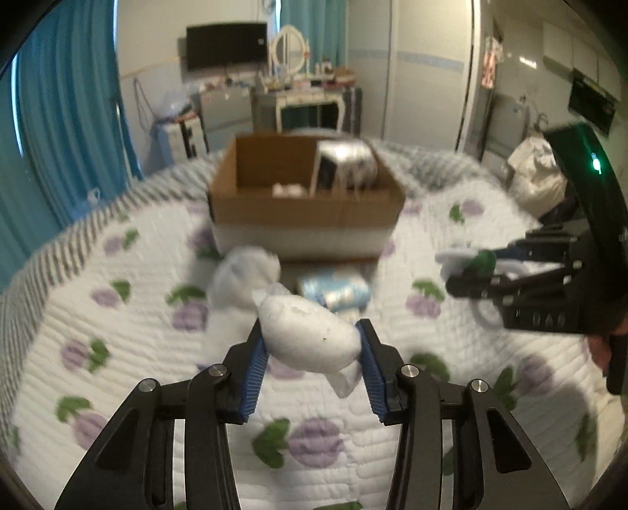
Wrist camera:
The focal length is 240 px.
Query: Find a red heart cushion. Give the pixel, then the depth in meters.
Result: red heart cushion not found
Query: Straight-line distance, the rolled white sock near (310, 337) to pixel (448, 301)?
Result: 0.250 m
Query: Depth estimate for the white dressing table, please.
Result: 1.693 m
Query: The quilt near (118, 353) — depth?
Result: 0.189 m
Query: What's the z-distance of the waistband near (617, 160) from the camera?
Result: not found
